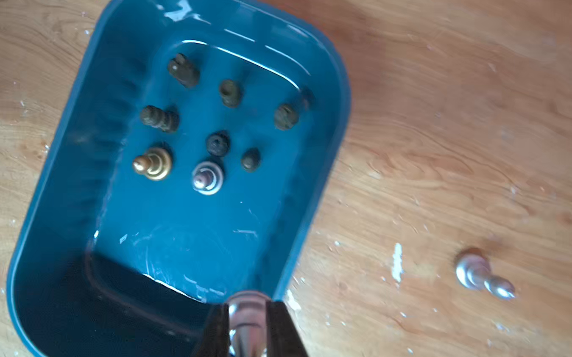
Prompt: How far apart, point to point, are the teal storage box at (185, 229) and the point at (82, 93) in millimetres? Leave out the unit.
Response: 123

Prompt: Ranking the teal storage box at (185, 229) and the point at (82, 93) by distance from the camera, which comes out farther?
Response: teal storage box at (185, 229)

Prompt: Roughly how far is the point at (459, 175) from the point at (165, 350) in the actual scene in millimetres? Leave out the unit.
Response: 264

